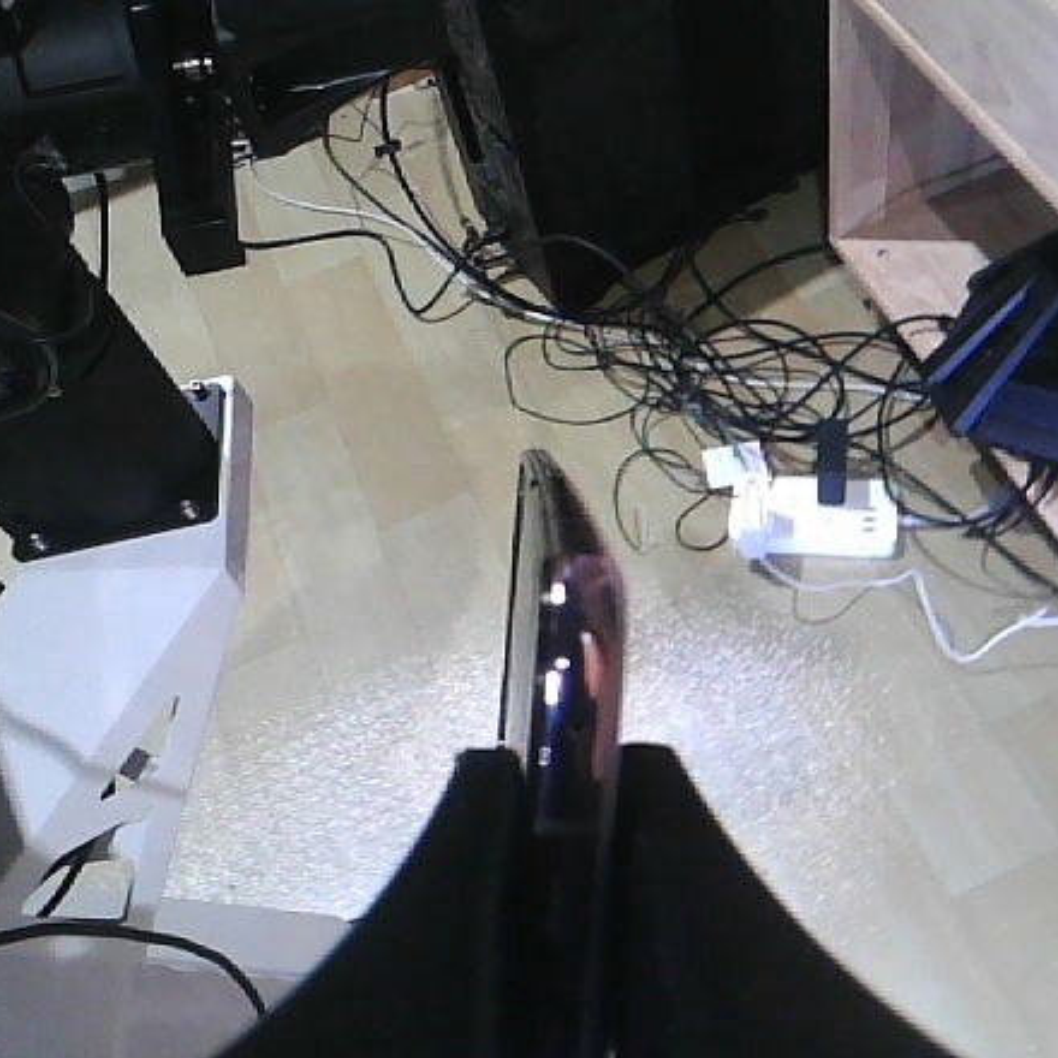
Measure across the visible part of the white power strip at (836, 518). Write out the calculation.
True span ≈ 18.0 cm
Edges: (729, 518), (895, 518)
Apparent span = 895 − 729 = 166 px
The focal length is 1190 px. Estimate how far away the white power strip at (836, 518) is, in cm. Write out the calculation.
Depth = focal length × true span / apparent span = 1190 × 18.0 / 166 = 129.0 cm
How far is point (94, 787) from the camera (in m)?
0.52
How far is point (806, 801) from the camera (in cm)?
118.3
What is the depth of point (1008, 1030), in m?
1.04
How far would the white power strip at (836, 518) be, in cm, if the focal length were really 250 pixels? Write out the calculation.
Depth = focal length × true span / apparent span = 250 × 18.0 / 166 = 27.1 cm
